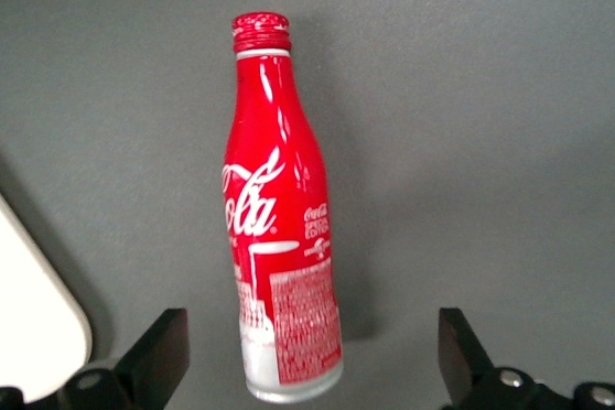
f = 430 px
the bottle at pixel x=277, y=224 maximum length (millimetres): 184
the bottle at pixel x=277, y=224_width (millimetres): 50
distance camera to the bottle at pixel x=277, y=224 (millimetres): 193
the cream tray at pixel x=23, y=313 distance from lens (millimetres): 254
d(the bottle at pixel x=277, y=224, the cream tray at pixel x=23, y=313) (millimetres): 184
